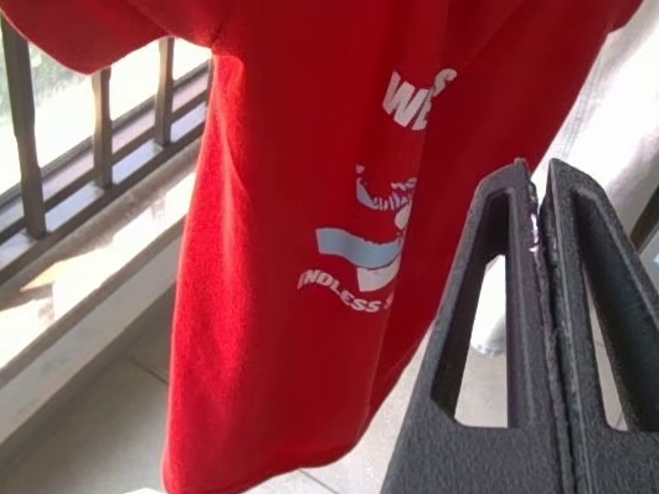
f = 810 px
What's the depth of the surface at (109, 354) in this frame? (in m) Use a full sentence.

The depth of the surface at (109, 354) is 1.38 meters.

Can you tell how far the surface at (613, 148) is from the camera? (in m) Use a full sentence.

The camera sees the surface at (613, 148) at a depth of 0.80 meters.

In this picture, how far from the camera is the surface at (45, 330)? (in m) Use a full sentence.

The scene depth at the surface at (45, 330) is 1.16 meters.

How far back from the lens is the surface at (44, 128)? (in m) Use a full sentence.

The surface at (44, 128) lies at roughly 1.19 meters from the camera.

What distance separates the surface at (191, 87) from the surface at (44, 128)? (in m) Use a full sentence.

The estimated distance from the surface at (44, 128) to the surface at (191, 87) is 0.28 meters.

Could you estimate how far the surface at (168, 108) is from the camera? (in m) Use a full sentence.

Relative to the camera, the surface at (168, 108) sits at a depth of 1.32 meters.

